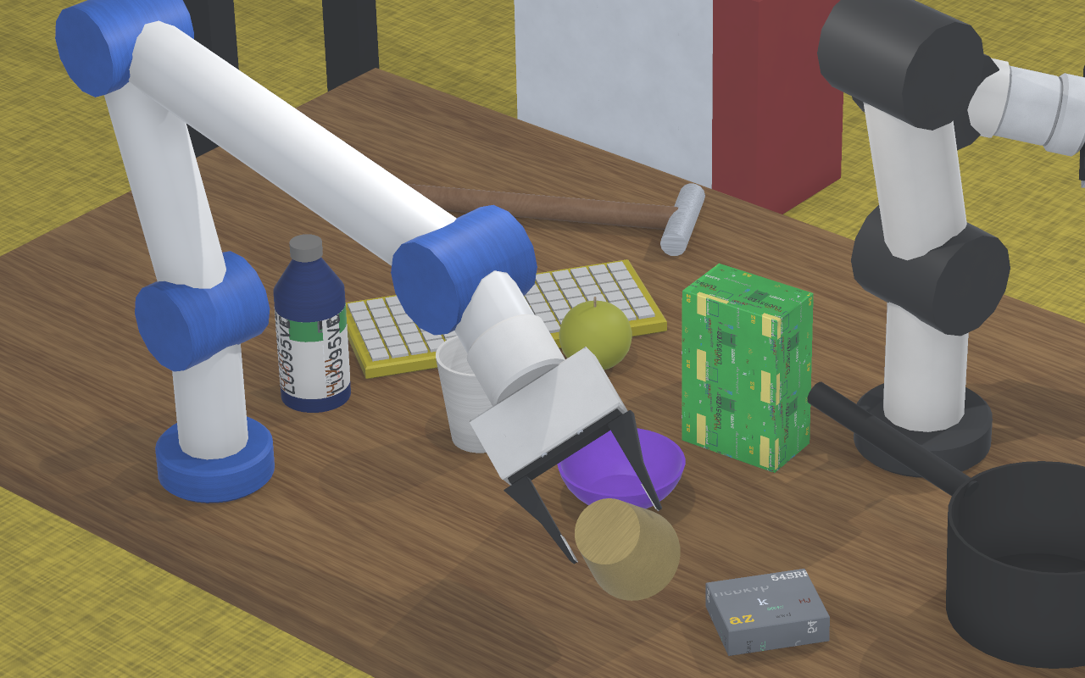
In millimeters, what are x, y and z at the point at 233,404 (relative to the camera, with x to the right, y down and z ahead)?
(-275, 59, 2799)

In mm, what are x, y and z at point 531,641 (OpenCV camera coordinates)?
(-10, 253, 2625)

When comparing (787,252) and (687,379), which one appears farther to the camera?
(787,252)

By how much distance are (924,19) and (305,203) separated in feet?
1.756

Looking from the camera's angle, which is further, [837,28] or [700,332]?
[700,332]

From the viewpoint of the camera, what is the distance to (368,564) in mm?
2729

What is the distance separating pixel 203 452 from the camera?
2.812 m

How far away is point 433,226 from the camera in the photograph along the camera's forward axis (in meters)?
2.544

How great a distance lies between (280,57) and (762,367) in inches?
105.94

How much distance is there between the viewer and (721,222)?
325.4cm

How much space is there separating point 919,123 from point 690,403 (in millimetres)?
387

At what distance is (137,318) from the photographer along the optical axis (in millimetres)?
2772

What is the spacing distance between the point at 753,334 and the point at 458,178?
2.149 ft

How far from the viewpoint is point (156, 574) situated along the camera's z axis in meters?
4.025

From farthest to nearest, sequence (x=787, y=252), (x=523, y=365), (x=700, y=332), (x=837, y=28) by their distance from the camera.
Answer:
(x=787, y=252) > (x=700, y=332) > (x=837, y=28) > (x=523, y=365)

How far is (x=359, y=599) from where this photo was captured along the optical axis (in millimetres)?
2683

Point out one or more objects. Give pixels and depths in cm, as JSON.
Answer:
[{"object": "bowl", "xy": [616, 475], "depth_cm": 283.5}, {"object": "bottle", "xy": [311, 330], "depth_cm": 290.2}]

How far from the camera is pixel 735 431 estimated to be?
2846 millimetres
